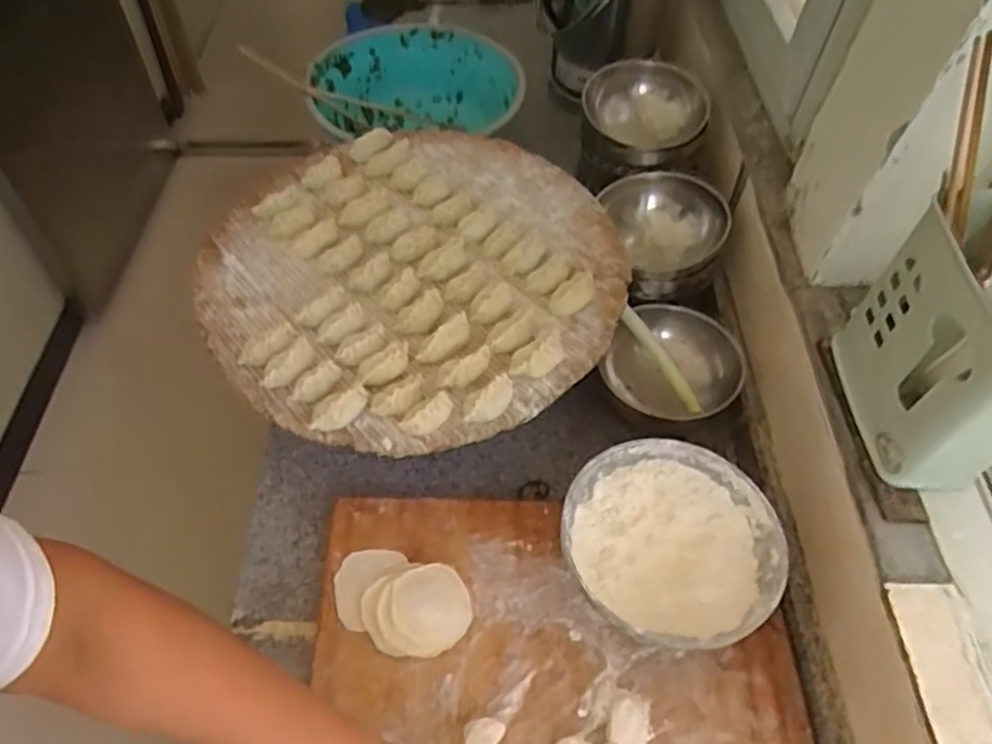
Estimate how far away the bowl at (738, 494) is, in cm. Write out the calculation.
Edges: (560, 544), (787, 544)
Physical size ≈ 19.0 cm
Size in the image = 787 − 560 = 227 px
Focal length ≈ 710 px
Distance from the camera = focal length × physical size / size in the image = 710 × 19.0 / 227 = 59.4 cm
